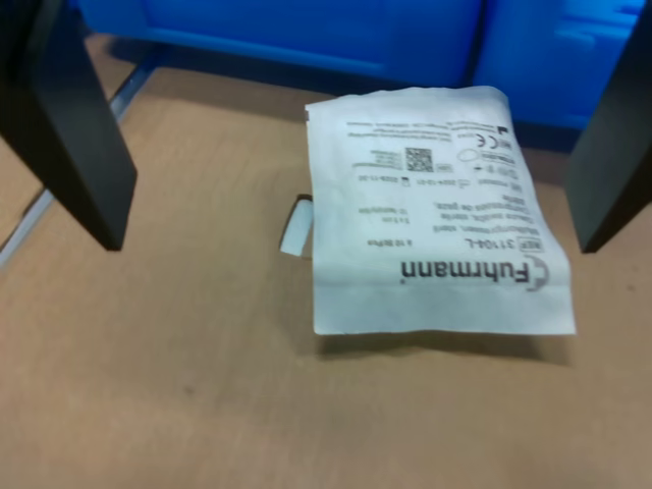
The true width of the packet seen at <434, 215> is 7 centimetres.
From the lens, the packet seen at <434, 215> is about 18 centimetres away.
